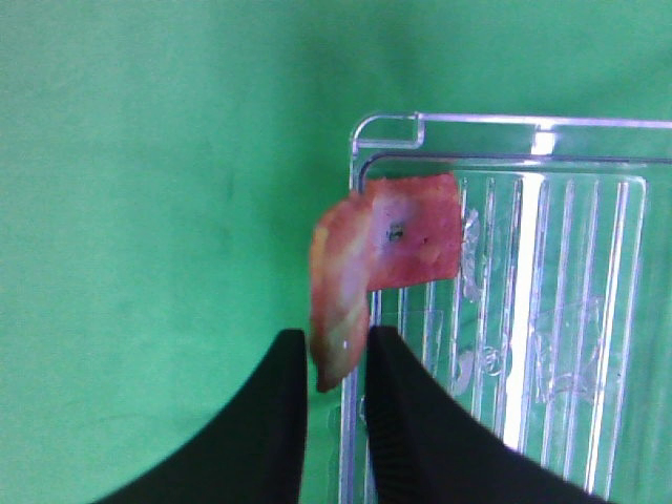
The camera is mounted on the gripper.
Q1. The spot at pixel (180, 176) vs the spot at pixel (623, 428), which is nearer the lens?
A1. The spot at pixel (180, 176) is in front.

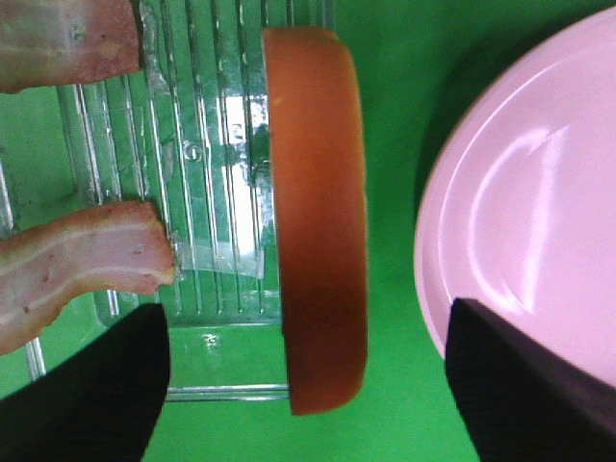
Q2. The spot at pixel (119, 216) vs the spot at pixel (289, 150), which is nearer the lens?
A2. The spot at pixel (289, 150) is in front.

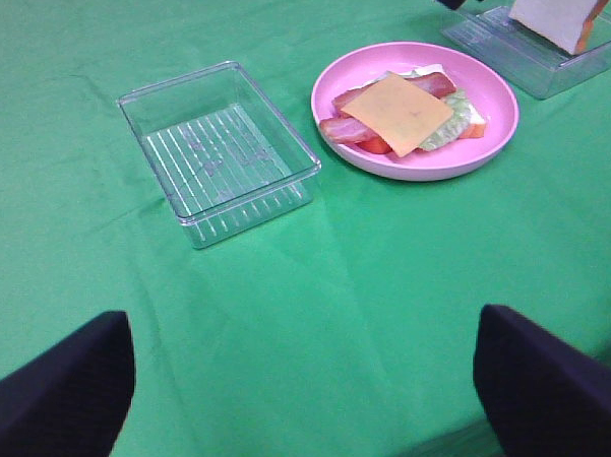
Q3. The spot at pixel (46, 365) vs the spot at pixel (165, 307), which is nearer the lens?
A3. The spot at pixel (46, 365) is in front.

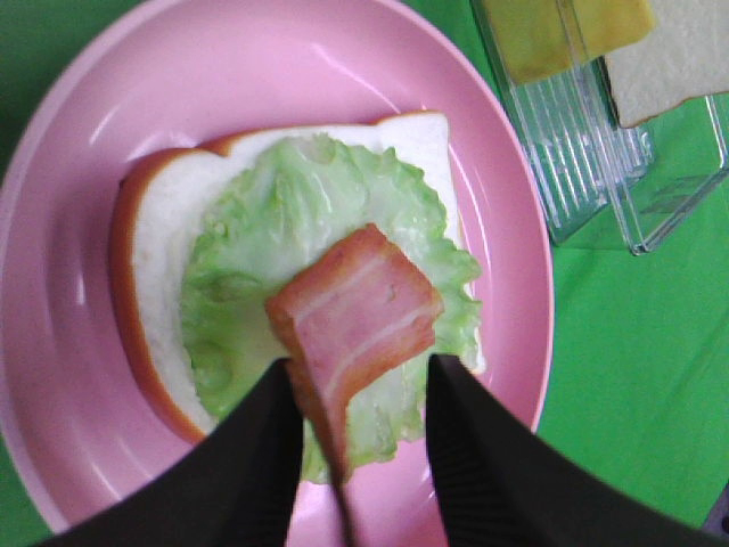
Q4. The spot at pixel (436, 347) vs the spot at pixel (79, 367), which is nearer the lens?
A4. The spot at pixel (79, 367) is in front.

